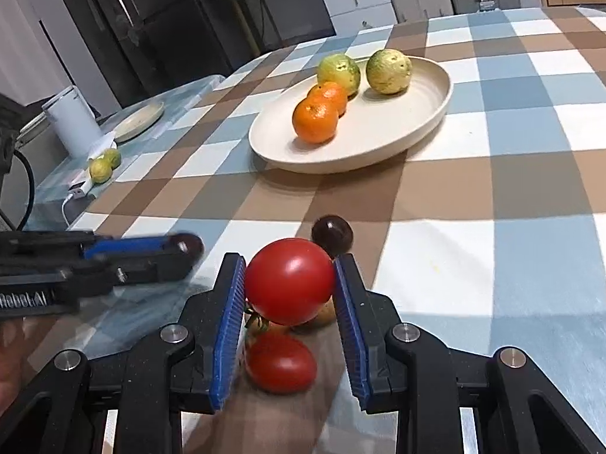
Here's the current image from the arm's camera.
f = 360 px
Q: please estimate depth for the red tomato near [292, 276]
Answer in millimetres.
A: 113mm.
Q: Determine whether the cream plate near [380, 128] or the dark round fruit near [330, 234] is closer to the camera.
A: The dark round fruit.
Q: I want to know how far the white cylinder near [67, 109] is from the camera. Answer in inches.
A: 40in.
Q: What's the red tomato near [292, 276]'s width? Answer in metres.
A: 0.03m.
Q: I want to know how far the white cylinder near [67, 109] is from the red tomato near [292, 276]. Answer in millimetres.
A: 1194mm.
